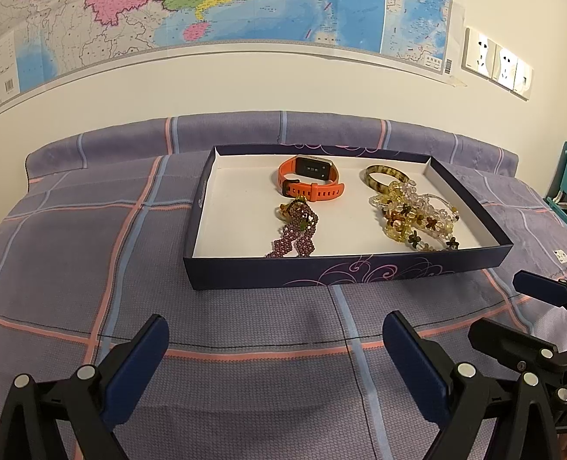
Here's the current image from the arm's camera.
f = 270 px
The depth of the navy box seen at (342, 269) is 0.176 metres.
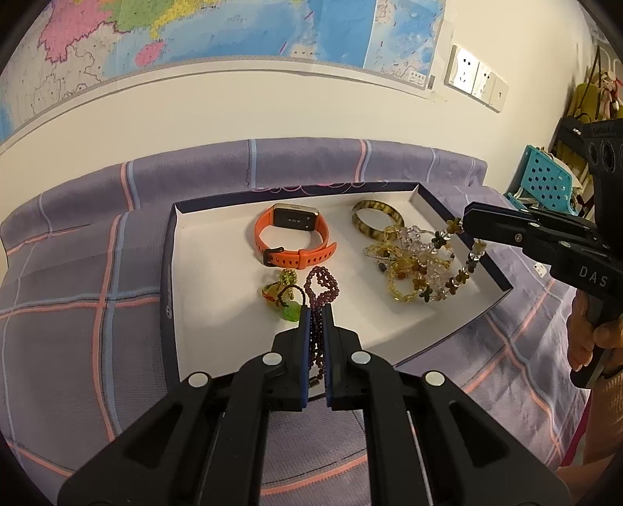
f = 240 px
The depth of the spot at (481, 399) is 0.130 metres.
